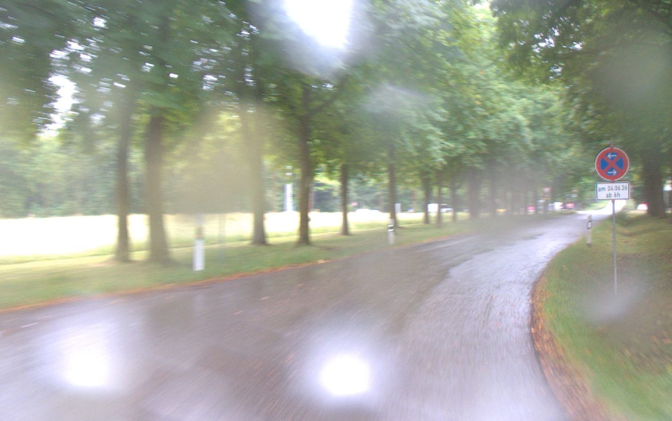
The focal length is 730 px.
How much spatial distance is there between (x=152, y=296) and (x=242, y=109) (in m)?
21.7

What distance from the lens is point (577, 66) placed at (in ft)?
84.7

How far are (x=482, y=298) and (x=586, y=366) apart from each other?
465 cm

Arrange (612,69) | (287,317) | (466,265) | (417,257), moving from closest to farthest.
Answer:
(287,317) < (466,265) < (417,257) < (612,69)

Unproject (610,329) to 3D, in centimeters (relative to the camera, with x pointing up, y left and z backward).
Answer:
(-154, -373, -986)

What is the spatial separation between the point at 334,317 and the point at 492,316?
2.15m

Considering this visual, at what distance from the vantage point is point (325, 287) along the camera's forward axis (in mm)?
12514

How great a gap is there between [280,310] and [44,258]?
845 inches

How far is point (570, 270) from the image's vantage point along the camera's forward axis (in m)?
15.7

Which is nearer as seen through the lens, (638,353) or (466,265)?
(638,353)

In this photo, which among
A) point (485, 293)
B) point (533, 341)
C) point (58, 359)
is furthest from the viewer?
point (485, 293)

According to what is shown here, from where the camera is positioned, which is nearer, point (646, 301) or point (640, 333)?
point (640, 333)

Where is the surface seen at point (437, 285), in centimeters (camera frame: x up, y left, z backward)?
(-129, -183, -1311)

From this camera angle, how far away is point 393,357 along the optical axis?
7.09 metres

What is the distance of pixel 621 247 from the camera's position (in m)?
28.0

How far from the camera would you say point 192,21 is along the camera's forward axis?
552 inches

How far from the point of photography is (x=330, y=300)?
10809 mm

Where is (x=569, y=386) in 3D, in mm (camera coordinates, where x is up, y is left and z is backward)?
(-1491, -2087, -6483)

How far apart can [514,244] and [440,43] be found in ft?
22.6

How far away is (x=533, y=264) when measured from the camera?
17.4m

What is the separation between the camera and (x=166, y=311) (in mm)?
9701

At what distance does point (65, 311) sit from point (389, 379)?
548cm

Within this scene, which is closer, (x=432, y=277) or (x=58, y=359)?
(x=58, y=359)
